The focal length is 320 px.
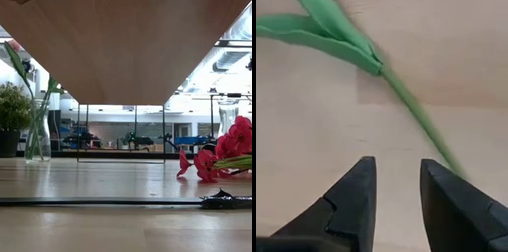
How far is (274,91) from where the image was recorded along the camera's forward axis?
0.202 meters

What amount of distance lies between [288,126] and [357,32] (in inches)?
2.99

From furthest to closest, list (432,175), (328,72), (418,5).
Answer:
(328,72) > (418,5) > (432,175)

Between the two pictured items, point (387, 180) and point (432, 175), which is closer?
point (432, 175)

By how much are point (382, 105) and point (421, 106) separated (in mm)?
22

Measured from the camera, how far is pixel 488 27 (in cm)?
15.7

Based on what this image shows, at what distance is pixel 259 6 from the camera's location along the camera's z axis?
19.0cm

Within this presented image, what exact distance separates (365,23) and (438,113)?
63 millimetres

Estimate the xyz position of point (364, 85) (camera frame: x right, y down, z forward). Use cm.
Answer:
(-1.0, -2.3, 18.3)

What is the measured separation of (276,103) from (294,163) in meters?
0.041

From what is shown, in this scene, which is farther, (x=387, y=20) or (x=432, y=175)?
(x=387, y=20)

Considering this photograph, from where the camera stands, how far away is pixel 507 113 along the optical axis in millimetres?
164

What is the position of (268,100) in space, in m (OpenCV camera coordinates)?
(-0.073, -0.016, 0.205)

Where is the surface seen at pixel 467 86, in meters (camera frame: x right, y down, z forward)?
(0.044, -0.020, 0.166)

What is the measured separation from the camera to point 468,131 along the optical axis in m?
0.172

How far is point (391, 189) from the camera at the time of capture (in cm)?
19.4

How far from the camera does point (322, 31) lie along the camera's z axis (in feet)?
0.598

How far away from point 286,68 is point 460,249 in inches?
6.18

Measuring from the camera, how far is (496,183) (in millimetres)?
175

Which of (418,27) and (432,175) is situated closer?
(432,175)

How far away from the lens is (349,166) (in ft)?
0.653

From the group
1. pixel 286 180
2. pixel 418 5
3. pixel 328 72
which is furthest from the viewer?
pixel 286 180

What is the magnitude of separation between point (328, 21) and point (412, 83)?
59mm
